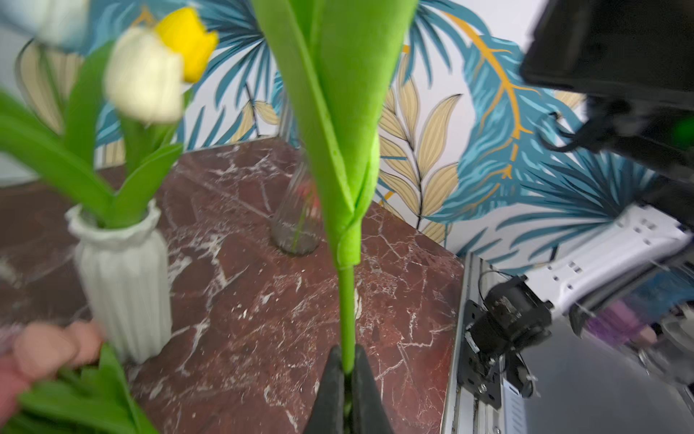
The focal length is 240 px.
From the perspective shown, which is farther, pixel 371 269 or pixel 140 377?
pixel 371 269

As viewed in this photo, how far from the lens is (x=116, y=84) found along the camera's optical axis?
129 mm

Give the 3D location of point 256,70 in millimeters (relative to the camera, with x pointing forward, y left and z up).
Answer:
(696, 257, 391)

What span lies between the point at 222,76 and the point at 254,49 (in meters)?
0.12

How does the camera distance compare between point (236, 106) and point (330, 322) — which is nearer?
point (330, 322)

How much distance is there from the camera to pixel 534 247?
657 mm

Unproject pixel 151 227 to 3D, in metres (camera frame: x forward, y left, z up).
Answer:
(0.204, 0.163, -0.009)

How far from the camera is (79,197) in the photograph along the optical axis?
16.3 centimetres

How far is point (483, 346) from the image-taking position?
434 mm

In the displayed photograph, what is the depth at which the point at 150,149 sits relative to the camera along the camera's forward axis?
176mm

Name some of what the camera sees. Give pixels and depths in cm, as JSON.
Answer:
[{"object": "green stem", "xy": [347, 300], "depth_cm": 7.6}, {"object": "white tulip", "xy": [144, 75], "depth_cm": 12.8}]

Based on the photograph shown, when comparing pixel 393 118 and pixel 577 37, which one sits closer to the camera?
pixel 577 37

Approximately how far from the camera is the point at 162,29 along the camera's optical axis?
0.530 feet

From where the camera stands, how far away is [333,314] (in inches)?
16.12

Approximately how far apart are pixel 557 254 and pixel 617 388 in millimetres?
279

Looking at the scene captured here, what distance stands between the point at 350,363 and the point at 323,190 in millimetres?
54

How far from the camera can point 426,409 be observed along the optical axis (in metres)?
0.35

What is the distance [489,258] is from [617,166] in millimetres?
334
